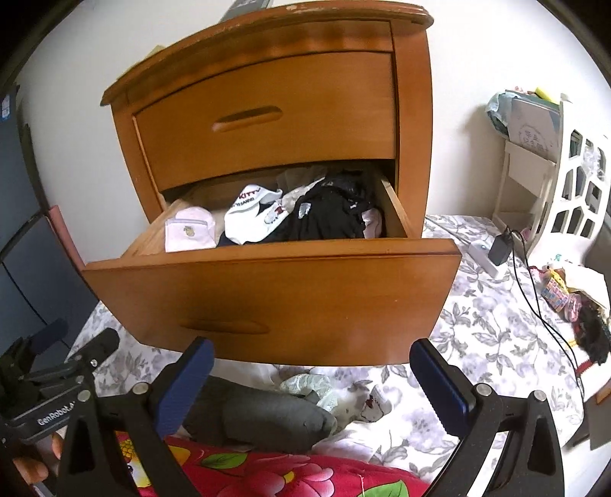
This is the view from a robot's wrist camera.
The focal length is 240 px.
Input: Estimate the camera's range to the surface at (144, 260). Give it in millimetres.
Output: 163 millimetres
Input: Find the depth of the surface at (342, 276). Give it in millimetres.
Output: 146 millimetres
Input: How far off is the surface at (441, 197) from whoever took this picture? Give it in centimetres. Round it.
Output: 65 centimetres
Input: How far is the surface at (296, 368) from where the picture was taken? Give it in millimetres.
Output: 356 millimetres
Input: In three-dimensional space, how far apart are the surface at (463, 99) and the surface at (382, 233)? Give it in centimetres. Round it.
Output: 57 centimetres
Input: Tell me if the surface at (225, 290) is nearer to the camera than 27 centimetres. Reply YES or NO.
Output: YES
